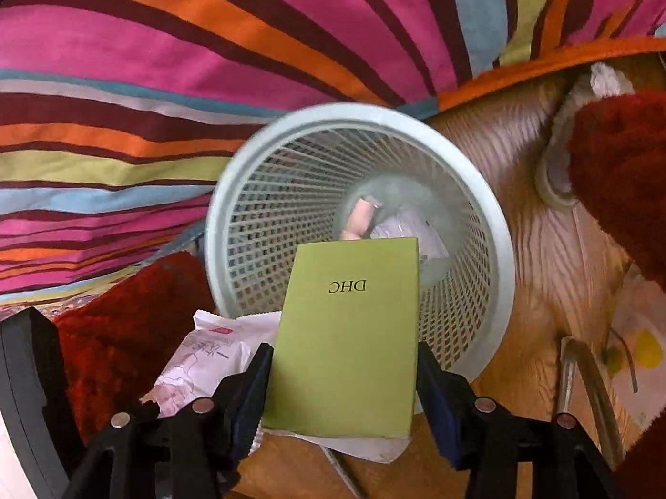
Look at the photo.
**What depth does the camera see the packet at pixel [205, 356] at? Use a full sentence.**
The distance between the lens and the packet at pixel [205, 356] is 0.139 m.

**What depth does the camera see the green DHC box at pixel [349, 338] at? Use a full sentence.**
The distance between the lens and the green DHC box at pixel [349, 338] is 0.112 m.

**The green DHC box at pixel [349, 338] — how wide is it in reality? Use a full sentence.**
Measured across, the green DHC box at pixel [349, 338] comes to 0.057 m.

